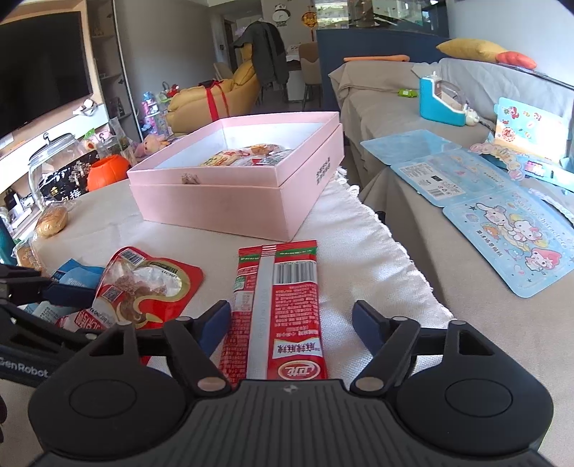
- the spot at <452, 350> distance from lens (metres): 0.064
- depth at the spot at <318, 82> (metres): 2.628
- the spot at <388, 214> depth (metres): 0.614
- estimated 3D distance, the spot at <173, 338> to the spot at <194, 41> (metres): 5.069
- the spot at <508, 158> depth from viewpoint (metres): 0.422
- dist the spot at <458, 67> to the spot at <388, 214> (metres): 1.169
